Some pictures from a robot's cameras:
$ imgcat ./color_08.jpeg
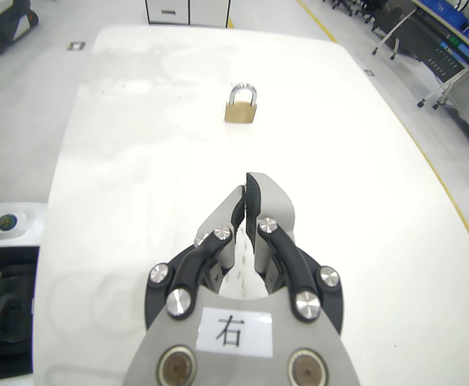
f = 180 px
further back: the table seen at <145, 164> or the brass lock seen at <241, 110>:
the brass lock
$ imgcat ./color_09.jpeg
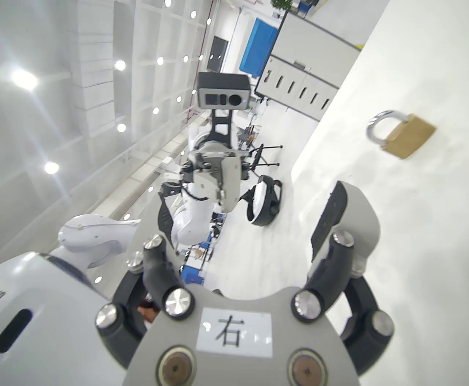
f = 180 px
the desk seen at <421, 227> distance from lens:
14.9 cm
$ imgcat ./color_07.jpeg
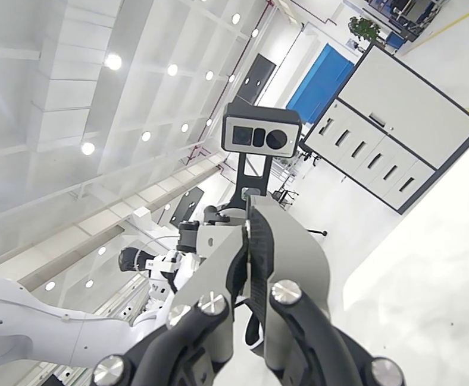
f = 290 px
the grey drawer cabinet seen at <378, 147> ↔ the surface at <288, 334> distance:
177.7 cm
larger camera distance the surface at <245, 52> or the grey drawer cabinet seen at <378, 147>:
the surface at <245, 52>
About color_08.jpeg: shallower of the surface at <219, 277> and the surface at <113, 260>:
the surface at <219, 277>
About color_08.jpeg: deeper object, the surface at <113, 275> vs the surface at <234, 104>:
the surface at <234, 104>
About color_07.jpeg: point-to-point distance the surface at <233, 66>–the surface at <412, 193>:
544.5 cm
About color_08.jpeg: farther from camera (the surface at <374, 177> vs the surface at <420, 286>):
the surface at <374, 177>
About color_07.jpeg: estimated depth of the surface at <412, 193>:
165.6 cm
